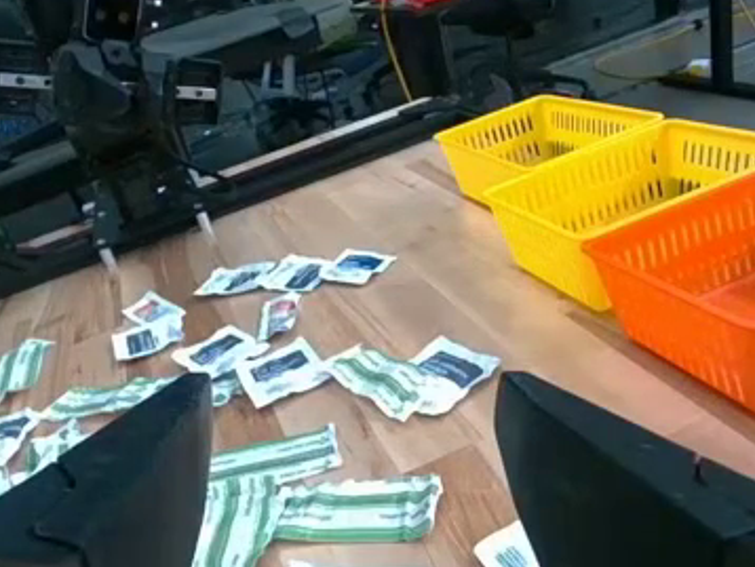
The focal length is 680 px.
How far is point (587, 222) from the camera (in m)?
0.477
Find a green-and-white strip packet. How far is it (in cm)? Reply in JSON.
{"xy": [355, 511], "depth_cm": 31.5}
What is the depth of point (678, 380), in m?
0.329
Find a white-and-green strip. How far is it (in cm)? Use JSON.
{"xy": [294, 458], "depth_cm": 35.9}
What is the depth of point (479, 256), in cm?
49.9
